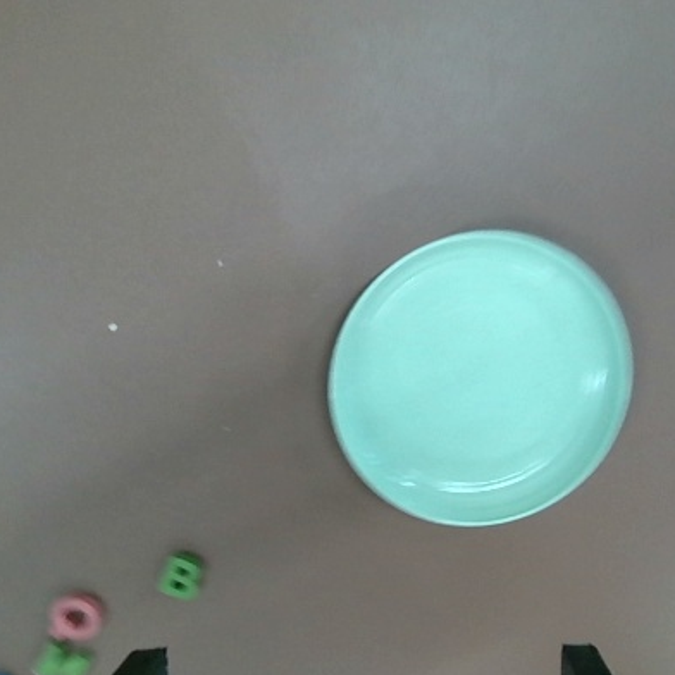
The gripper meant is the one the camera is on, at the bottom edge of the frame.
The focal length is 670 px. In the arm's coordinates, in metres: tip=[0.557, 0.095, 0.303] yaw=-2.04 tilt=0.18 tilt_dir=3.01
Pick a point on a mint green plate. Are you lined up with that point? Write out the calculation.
Mint green plate: at (479, 377)
Where the gripper would land: (360, 382)
Error right in the image ≈ 0.081 m
Error up in the image ≈ -0.002 m
Image right, in the arm's axes = (cos(yaw), sin(yaw)) = (cos(-2.04), sin(-2.04)) = (-0.452, -0.892)
Image up, in the arm's axes = (-sin(yaw), cos(yaw)) = (0.892, -0.452)
Move = error right × image right + error up × image up = 0.081 × (-0.452, -0.892) + (-0.002) × (0.892, -0.452) = (-0.038, -0.071) m
New position = tip + move = (0.557, 0.095) + (-0.038, -0.071) = (0.519, 0.024) m
Length of the move = √((-0.038)² + (-0.071)²) = 0.081 m
Lined up (within 0.02 m)? 0.081 ≥ 0.02, so no
